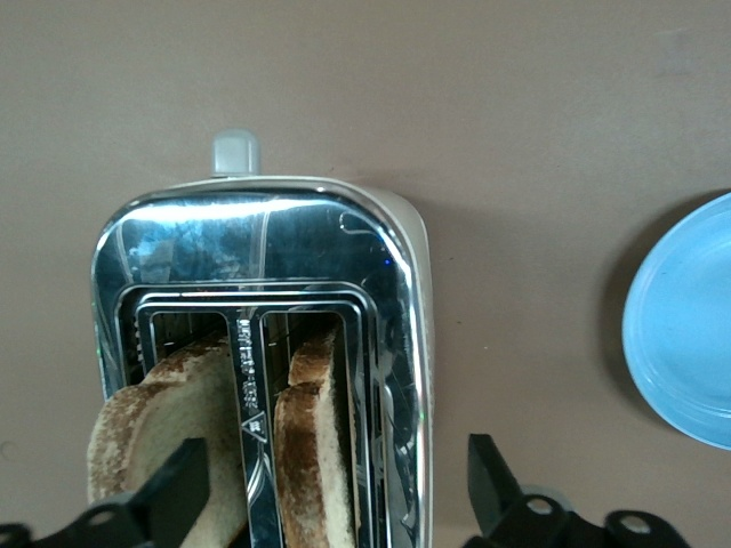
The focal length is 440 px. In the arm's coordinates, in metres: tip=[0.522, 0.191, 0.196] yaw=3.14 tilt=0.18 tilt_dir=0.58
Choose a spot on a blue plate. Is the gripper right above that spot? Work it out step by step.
Blue plate: pixel (676, 328)
Spot straight below the gripper: (355, 410)
Offset right in the picture ≈ 0.213 m
Offset up in the picture ≈ -0.011 m (as if seen from straight overhead; perspective puts the point's pixel above the landing spot)
Picture right, in the arm's axes = (cos(yaw), sin(yaw)) = (cos(3.14), sin(3.14)) = (-1.000, 0.002)
Picture up, in the arm's axes = (-sin(yaw), cos(yaw)) = (-0.002, -1.000)
Move = offset right × picture right + offset up × picture up = 0.213 × (-1.000, 0.002) + (-0.011) × (-0.002, -1.000) = (-0.213, 0.011) m
New position = tip + move = (0.522, 0.191) + (-0.213, 0.011) = (0.309, 0.202) m
Distance to move = √((-0.213)² + 0.011²) = 0.213 m
Lined up (within 0.02 m)? 0.213 ≥ 0.02, so no
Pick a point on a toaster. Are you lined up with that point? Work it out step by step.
Toaster: pixel (257, 257)
Spot straight below the gripper: (355, 410)
Offset right in the picture ≈ -0.039 m
Offset up in the picture ≈ 0.067 m
Picture right, in the arm's axes = (cos(yaw), sin(yaw)) = (cos(3.14), sin(3.14)) = (-1.000, 0.002)
Picture up, in the arm's axes = (-sin(yaw), cos(yaw)) = (-0.002, -1.000)
Move = offset right × picture right + offset up × picture up = -0.039 × (-1.000, 0.002) + 0.067 × (-0.002, -1.000) = (0.039, -0.067) m
New position = tip + move = (0.522, 0.191) + (0.039, -0.067) = (0.561, 0.124) m
Distance to move = √(0.039² + (-0.067)²) = 0.078 m
Lined up (within 0.02 m)? 0.078 ≥ 0.02, so no
